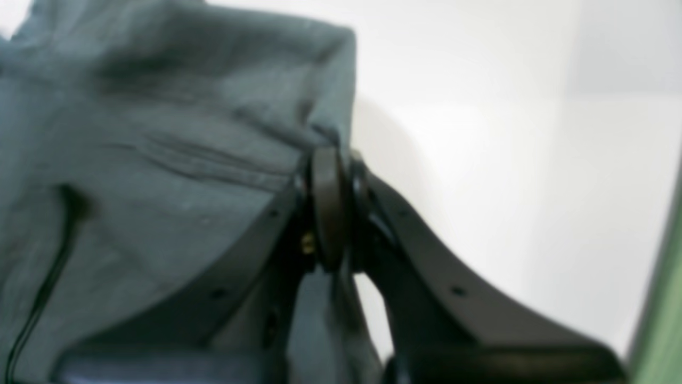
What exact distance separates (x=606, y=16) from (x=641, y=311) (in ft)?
0.70

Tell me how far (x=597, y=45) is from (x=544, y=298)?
18.4 cm

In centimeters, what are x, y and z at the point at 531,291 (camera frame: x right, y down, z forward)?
(13.3, 6.9, 20.4)

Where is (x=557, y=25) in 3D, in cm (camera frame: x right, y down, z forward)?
(15.3, -11.8, 20.5)

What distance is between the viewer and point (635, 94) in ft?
0.67

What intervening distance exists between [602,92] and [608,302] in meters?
0.15

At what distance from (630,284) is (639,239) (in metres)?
0.03

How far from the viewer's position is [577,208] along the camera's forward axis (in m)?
0.21

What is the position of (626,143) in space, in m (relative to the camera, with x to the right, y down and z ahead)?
(0.206, -0.035, 0.208)

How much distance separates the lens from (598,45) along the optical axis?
0.20 metres

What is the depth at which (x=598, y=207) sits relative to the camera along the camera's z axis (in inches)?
8.19

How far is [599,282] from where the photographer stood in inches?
8.16

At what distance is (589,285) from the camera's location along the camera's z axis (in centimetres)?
20.7

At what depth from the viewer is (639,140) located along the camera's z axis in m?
0.21

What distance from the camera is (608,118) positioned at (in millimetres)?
207

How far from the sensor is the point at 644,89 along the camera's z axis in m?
0.20
